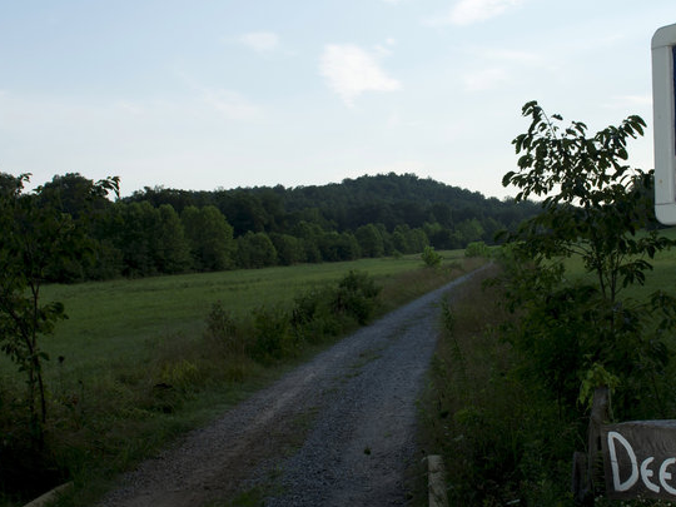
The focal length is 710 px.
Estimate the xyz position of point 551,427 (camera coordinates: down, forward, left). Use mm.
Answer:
(1528, 5967, -1866)

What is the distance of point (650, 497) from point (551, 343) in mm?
3475

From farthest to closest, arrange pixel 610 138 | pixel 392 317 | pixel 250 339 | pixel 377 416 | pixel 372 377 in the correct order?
pixel 392 317 > pixel 250 339 > pixel 372 377 > pixel 377 416 > pixel 610 138

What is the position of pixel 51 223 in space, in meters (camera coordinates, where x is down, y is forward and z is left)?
(-0.31, 8.37, 3.05)

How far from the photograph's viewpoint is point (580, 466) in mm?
4121

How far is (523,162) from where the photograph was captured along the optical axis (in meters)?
5.69

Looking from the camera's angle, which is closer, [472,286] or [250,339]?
[250,339]

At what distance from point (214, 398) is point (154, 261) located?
7451 centimetres

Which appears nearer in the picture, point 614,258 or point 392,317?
point 614,258

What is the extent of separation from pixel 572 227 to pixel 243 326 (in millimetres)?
11871

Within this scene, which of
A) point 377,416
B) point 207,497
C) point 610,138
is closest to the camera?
point 610,138

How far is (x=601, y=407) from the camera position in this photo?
4011 mm

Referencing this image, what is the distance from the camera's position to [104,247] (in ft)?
29.4

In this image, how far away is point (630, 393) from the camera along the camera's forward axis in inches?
220

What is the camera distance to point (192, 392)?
11934 millimetres

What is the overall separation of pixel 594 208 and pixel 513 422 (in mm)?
2279

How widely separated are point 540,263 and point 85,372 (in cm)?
1272

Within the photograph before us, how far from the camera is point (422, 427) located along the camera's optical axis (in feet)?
29.2

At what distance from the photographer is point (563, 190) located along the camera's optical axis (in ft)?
18.6

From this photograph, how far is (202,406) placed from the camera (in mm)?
11209

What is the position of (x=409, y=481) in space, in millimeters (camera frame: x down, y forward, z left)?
(2266, 6942, -716)

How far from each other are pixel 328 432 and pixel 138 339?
1773 centimetres

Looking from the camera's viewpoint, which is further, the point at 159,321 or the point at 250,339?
the point at 159,321
